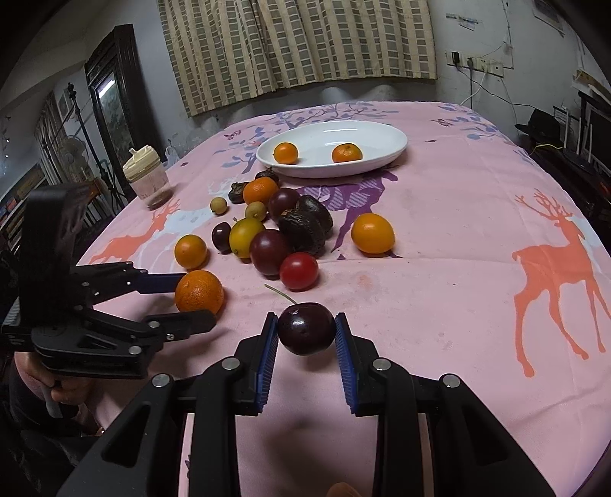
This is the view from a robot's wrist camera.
the red tomato_width: 3.0 cm
far object the plate vs the big orange at x=200, y=289: The plate
the red tomato distance from lens: 17.7 cm
